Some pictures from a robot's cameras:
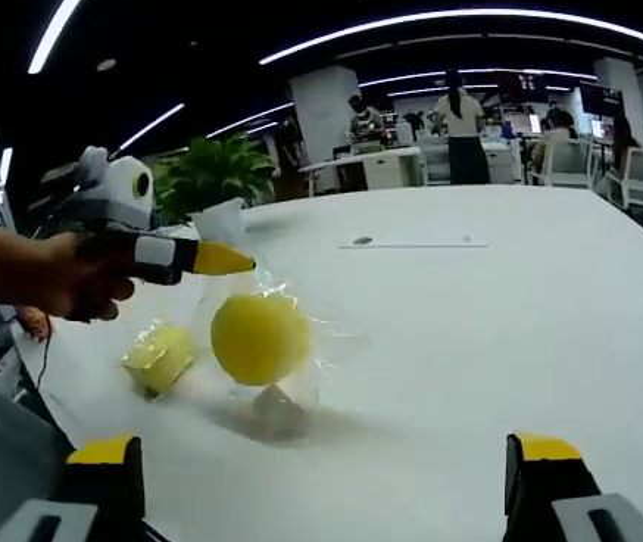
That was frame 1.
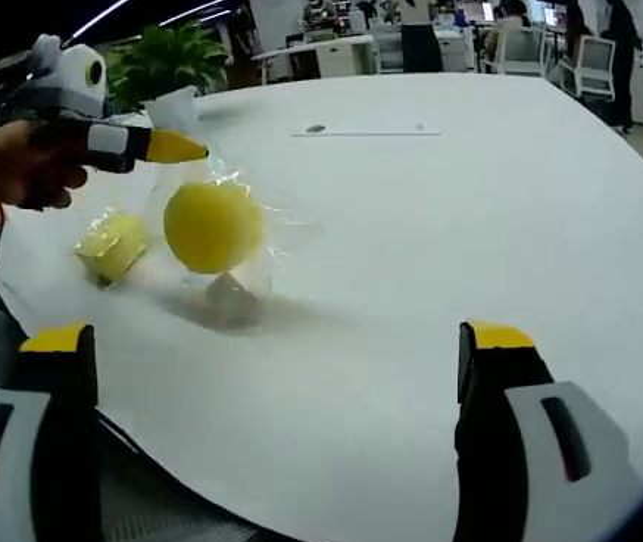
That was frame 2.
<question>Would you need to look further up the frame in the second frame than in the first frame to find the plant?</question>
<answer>yes</answer>
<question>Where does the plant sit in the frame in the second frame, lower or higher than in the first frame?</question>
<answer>higher</answer>
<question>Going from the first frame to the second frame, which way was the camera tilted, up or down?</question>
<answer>down</answer>
